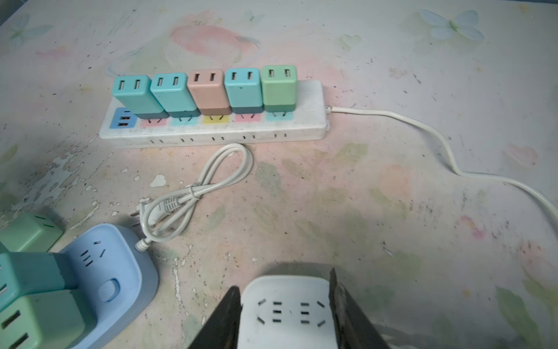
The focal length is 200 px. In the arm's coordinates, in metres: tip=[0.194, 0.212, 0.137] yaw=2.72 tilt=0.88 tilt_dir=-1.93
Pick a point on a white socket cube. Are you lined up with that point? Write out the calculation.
White socket cube: pixel (286, 311)
Spot straight below the gripper: (290, 284)
Offset right in the picture ~ -0.004 m
Offset up in the picture ~ -0.020 m
Picture right, in the arm's axes = (cos(yaw), sin(yaw)) = (cos(2.72), sin(2.72)) = (-0.912, 0.409)
Picture up, in the arm's axes = (-sin(yaw), cos(yaw)) = (-0.409, -0.912)
Move = offset right * picture right + offset up * picture up = -0.004 * (-0.912, 0.409) + (-0.020) * (-0.409, -0.912) = (0.012, 0.017) m
Target = tip + move = (0.194, 0.212) + (0.012, 0.017) = (0.206, 0.229) m
Distance to move = sqrt(0.012**2 + 0.017**2) = 0.021 m
Lined up (within 0.02 m)? 0.021 >= 0.02, so no
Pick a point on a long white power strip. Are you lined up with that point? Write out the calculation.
Long white power strip: pixel (307, 99)
Spot straight below the gripper: (290, 284)
Offset right in the picture ~ 0.029 m
Offset up in the picture ~ 0.211 m
Picture right, in the arm's axes = (cos(yaw), sin(yaw)) = (cos(2.72), sin(2.72)) = (-0.912, 0.409)
Picture up, in the arm's axes = (-sin(yaw), cos(yaw)) = (-0.409, -0.912)
Move = offset right * picture right + offset up * picture up = 0.029 * (-0.912, 0.409) + 0.211 * (-0.409, -0.912) = (-0.113, -0.181) m
Target = tip + move = (0.194, 0.212) + (-0.113, -0.181) = (0.081, 0.031) m
Distance to move = sqrt((-0.113)**2 + (-0.181)**2) = 0.213 m
Lined up (within 0.02 m)? 0.213 >= 0.02, so no
